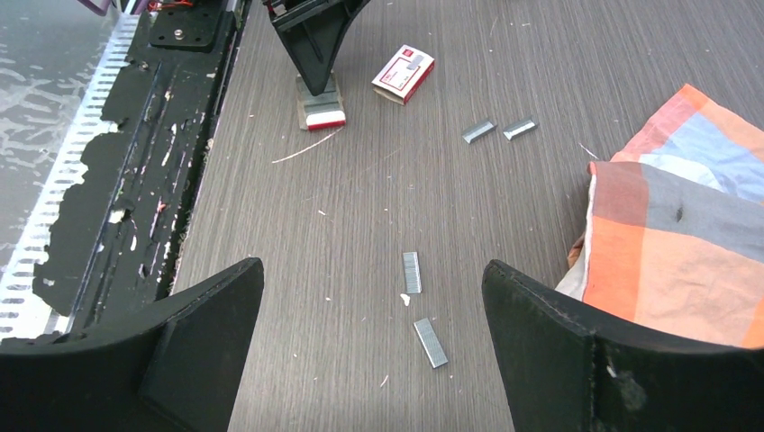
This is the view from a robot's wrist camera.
Does the ray from the fingers go within 5 centimetres of the white-and-red packet at column 399, row 80? True or false? Answer: False.
Checking: how far is the white-and-red packet at column 399, row 80 from my camera right now? No need to be exact. Answer: About 41 centimetres.
